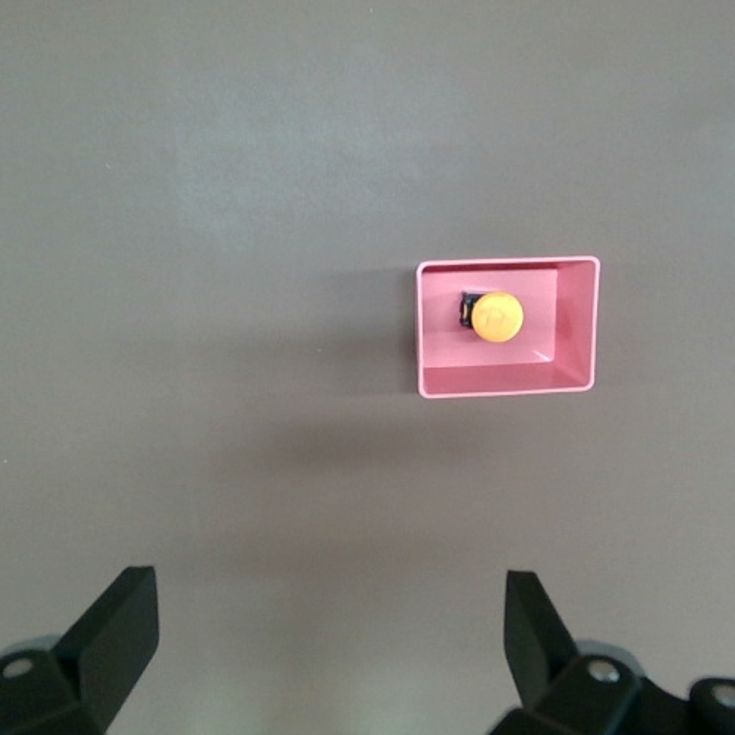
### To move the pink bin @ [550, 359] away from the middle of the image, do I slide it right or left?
right

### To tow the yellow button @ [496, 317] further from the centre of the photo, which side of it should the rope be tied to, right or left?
right

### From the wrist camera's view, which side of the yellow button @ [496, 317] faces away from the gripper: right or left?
right

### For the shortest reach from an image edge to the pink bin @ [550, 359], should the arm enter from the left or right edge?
right

